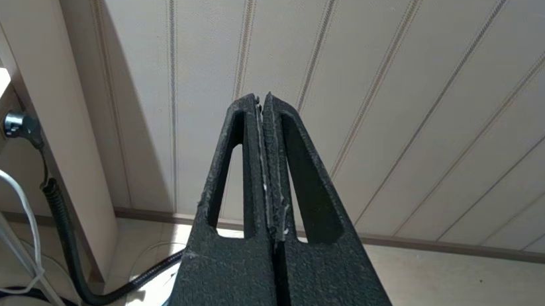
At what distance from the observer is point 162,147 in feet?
3.371

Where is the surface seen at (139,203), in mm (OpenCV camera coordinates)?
(-408, 154, 1284)

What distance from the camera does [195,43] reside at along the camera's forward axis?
2.453ft

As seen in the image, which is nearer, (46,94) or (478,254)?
(46,94)

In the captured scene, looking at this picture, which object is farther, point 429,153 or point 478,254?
point 478,254

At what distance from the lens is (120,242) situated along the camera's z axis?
1321 millimetres

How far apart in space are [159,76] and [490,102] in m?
0.604

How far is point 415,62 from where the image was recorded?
732mm

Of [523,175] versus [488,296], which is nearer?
[523,175]

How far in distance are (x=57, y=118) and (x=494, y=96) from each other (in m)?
0.751

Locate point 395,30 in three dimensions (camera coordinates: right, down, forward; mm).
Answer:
(190, -193, 684)

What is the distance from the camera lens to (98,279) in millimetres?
1224

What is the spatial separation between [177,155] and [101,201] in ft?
0.827

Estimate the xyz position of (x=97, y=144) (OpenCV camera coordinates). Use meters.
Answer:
(-0.433, -0.020, 1.015)

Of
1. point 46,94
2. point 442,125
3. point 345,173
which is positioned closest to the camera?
point 46,94

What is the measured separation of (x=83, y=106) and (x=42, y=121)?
0.705 ft

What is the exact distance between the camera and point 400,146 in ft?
3.006

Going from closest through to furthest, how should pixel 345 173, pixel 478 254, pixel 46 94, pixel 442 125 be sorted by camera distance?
pixel 46 94
pixel 442 125
pixel 345 173
pixel 478 254

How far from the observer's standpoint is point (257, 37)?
0.724 meters

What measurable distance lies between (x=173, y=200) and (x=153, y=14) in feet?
2.207

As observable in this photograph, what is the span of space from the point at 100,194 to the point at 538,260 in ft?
3.841

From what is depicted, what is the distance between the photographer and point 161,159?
3.522 ft

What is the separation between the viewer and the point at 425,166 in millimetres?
958
